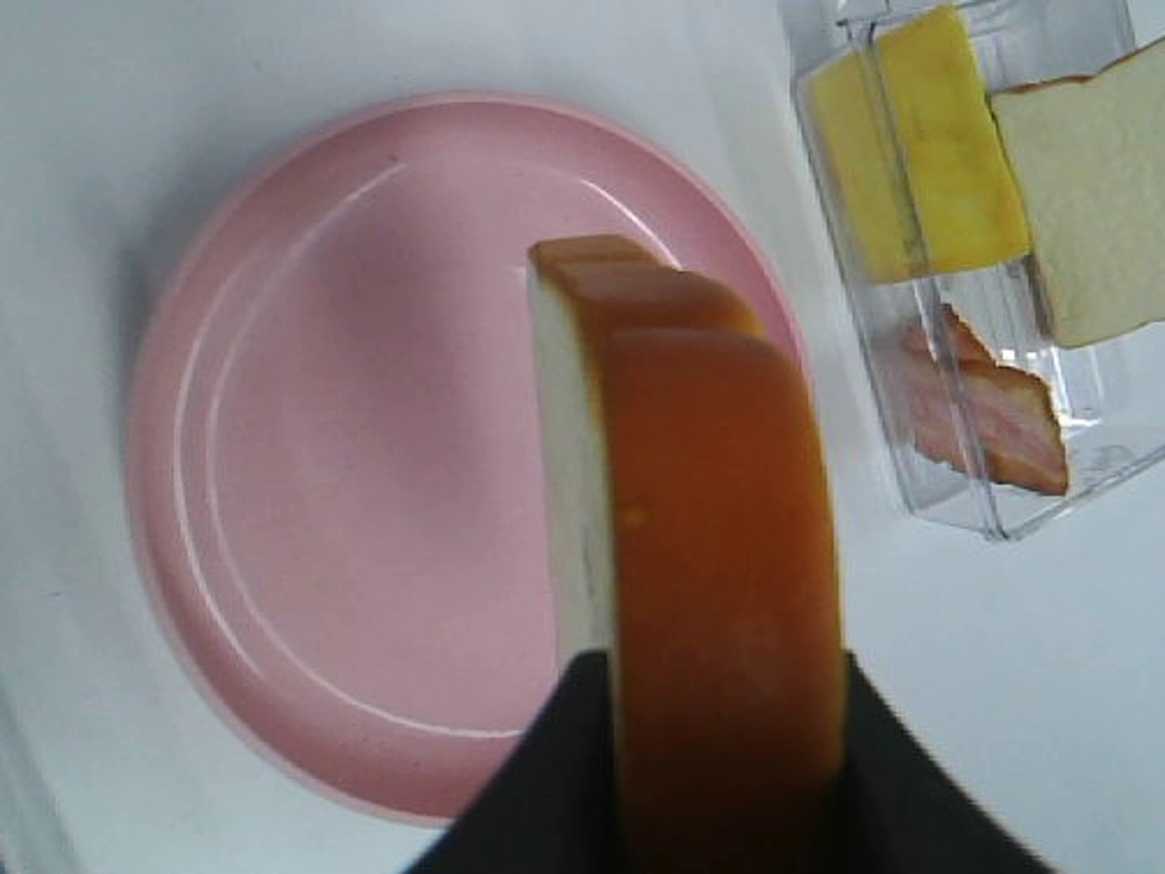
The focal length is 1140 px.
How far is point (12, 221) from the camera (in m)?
0.292
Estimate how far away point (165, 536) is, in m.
0.290
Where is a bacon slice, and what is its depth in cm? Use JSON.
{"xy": [1010, 399], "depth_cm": 37.3}
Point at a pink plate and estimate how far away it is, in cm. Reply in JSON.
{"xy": [334, 476], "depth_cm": 32.7}
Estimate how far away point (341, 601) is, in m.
0.327
